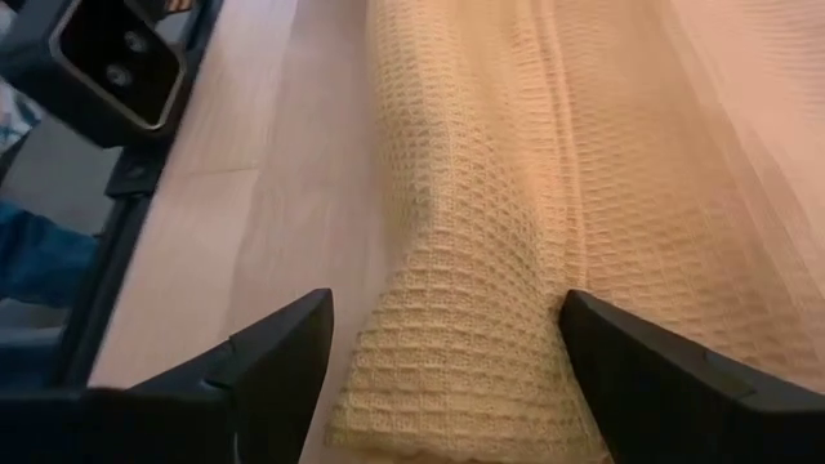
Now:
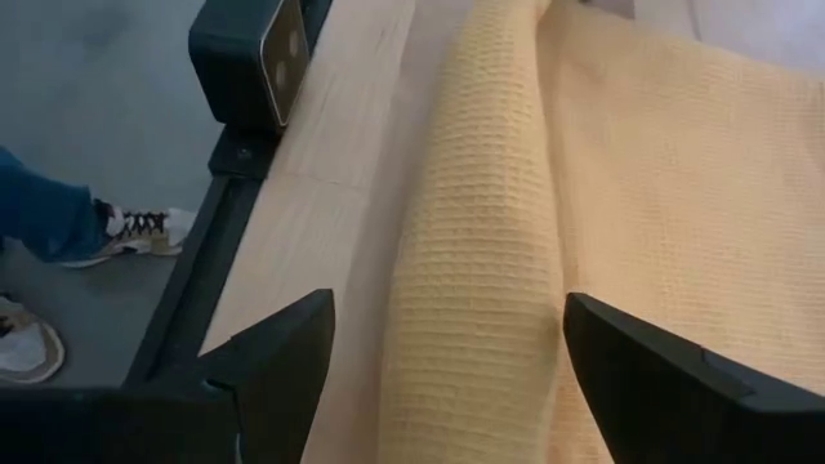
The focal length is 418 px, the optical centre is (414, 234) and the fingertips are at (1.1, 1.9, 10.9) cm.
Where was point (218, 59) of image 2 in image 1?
[34, 75]
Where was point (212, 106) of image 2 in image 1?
[83, 133]
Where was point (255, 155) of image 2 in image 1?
[148, 169]
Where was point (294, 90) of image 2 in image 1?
[165, 87]
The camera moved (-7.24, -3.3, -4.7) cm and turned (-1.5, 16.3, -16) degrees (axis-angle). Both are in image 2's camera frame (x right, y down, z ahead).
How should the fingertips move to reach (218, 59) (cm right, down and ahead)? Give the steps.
Same point in image 1: (34, 75)
Lens distortion: small
Corrected for the turn = (34, 75) rotated by (1.5, -16.3, 16) degrees = (-179, -163)
Disparity in x = -179 − 218 = -397 px
Pixels from centre = -179 − 414 = -593 px
Depth = (focal length × move right − pixels from centre × move ahead) ÷ disparity = (418 × (-7.24) − (-593) × (-4.7)) ÷ (-397) = (-3026.32 − 2787.1) ÷ (-397) = -5813.42 ÷ (-397) = 14.6 cm
Right of the camera = (x − centre x) × depth ÷ focal length = (218 − 414) × 14.6 ÷ 418 = -6.8 cm
Down from the camera = (y − centre y) × depth ÷ focal length = (59 − 234) × 14.6 ÷ 418 = -6.1 cm
From the fingertips = (right, down, depth) − fingertips = (-6.8, -6.1, 14.6) − (1.1, 1.9, 10.9) = (-7.9, -8.0, 3.7) cm
Would the fingertips close on that exact spot? no
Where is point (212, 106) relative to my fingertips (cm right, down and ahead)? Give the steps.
Same point in image 1: (83, 133)
Lens distortion: small
Corrected for the turn = (83, 133) rotated by (1.5, -16.3, 16) degrees = (-114, -53)
Disparity in x = -114 − 212 = -326 px
Pixels from centre = -114 − 414 = -528 px
Depth = (focal length × move right − pixels from centre × move ahead) ÷ disparity = (418 × (-7.24) − (-528) × (-4.7)) ÷ (-326) = (-3026.32 − 2481.6) ÷ (-326) = -5507.92 ÷ (-326) = 16.9 cm
Right of the camera = (x − centre x) × depth ÷ focal length = (212 − 414) × 16.9 ÷ 418 = -8.2 cm
Down from the camera = (y − centre y) × depth ÷ focal length = (106 − 234) × 16.9 ÷ 418 = -5.2 cm
From the fingertips = (right, down, depth) − fingertips = (-8.2, -5.2, 16.9) − (1.1, 1.9, 10.9) = (-9.3, -7.1, 6.0) cm
Would the fingertips close on that exact spot? no
